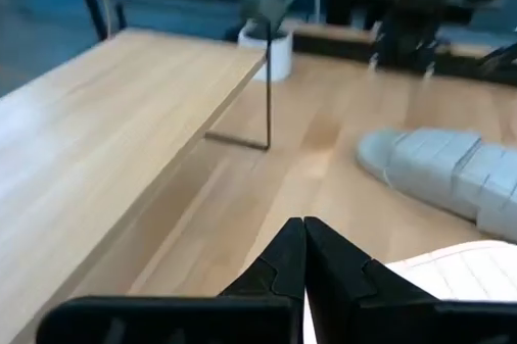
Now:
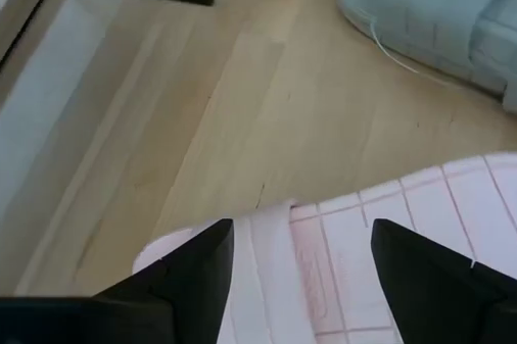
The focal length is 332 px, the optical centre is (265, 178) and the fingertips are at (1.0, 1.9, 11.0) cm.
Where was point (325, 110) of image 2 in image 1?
[356, 222]
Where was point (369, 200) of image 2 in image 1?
[412, 265]
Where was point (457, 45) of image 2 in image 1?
[442, 185]
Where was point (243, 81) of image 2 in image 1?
[294, 200]
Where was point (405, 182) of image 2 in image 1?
[433, 255]
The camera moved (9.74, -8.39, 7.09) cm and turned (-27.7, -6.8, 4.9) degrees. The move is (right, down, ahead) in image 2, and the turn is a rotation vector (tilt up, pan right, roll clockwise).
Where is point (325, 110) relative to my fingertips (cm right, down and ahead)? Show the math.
Match in image 1: (356, 222)
Lens distortion: small
Corrected for the turn = (356, 222) rotated by (27.7, 6.8, -4.9) degrees = (404, 43)
Shift in x = 404 - 325 = 79 px
Pixels from centre = 404 - 265 = 139 px
Depth = (focal length * move right - pixels from centre * move ahead) / shift = (332 * 9.74 - 139 * 7.09) / 79 = (3233.68 - 985.51) / 79 = 2248.17 / 79 = 28.5 cm
Right of the camera = (x - centre x) * depth / focal length = (325 - 265) * 28.5 / 332 = 5.2 cm
Down from the camera = (y - centre y) * depth / focal length = (110 - 178) * 28.5 / 332 = -5.8 cm
Offset = (right, down, depth) - fingertips = (5.2, -5.8, 28.5) - (1.0, 1.9, 11.0) = (4.2, -7.7, 17.5) cm
Is that point where the fingertips would close? no
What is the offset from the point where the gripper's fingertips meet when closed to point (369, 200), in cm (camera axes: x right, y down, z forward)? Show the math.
Match in image 1: (412, 265)
Lens distortion: small
Corrected for the turn = (412, 265) rotated by (27.7, 6.8, -4.9) degrees = (463, 86)
Shift in y = 86 - 200 = -114 px
Pixels from centre = 86 - 178 = -92 px
Depth = (focal length * move down - pixels from centre * move ahead) / shift = (332 * (-8.39) - (-92) * 7.09) / (-114) = (-2785.48 - (-652.28)) / (-114) = -2133.2 / (-114) = 18.7 cm
Right of the camera = (x - centre x) * depth / focal length = (369 - 265) * 18.7 / 332 = 5.9 cm
Down from the camera = (y - centre y) * depth / focal length = (200 - 178) * 18.7 / 332 = 1.2 cm
Offset = (right, down, depth) - fingertips = (5.9, 1.2, 18.7) - (1.0, 1.9, 11.0) = (4.9, -0.7, 7.7) cm
Is that point where the fingertips would close? no
